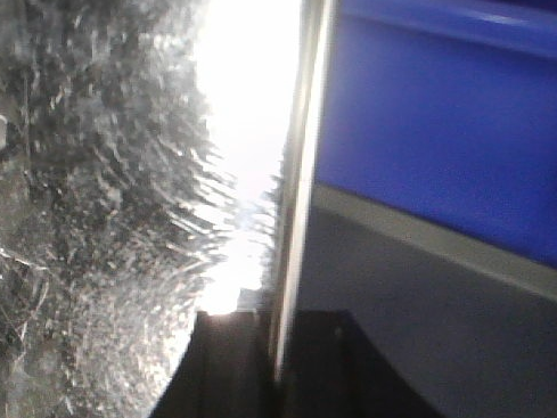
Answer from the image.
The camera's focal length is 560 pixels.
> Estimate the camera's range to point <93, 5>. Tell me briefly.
0.125 m from the camera.
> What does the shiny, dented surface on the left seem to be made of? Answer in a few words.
Thin metal, like foil
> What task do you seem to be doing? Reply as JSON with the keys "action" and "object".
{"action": "grasping or holding by the rim", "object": "shiny silver item"}
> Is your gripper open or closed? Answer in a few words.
Seems nearly closed, around an edge
